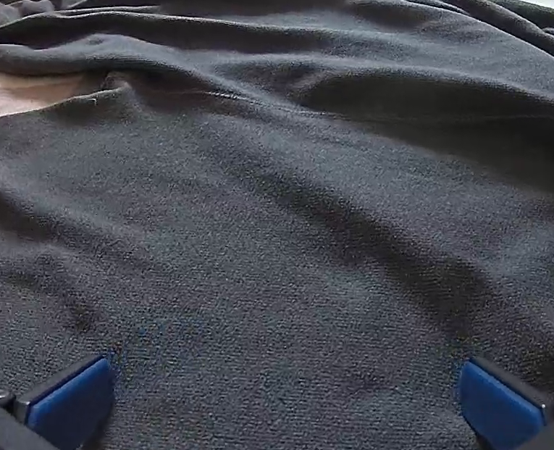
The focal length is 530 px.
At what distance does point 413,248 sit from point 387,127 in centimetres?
7.4

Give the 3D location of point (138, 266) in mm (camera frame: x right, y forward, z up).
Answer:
(-47, 179, -14)

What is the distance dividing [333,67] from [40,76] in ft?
0.593

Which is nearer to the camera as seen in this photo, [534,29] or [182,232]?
[182,232]

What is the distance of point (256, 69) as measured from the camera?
0.262 metres

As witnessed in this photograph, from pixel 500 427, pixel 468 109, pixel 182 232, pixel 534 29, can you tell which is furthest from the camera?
pixel 534 29

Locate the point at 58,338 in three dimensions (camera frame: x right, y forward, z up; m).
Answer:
(-0.069, 0.159, -0.035)

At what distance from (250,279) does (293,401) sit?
46mm

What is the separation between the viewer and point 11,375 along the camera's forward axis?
0.149 metres

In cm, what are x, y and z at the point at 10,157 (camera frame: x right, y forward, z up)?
(-12.4, 22.8, 3.2)

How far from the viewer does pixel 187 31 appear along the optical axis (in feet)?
0.989

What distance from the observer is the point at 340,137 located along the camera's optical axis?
223 mm

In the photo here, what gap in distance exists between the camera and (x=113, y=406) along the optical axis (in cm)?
13.8

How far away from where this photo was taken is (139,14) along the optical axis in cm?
30.9

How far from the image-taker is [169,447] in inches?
5.19

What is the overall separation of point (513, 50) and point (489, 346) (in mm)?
167

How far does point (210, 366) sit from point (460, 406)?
0.071 m

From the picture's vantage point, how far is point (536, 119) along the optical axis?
0.203 metres

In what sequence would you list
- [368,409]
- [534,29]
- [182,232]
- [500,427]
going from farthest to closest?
[534,29], [182,232], [368,409], [500,427]

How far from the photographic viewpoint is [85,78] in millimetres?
287

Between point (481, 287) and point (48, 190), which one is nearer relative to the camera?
point (481, 287)

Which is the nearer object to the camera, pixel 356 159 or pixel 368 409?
pixel 368 409

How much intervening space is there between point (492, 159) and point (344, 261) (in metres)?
0.080
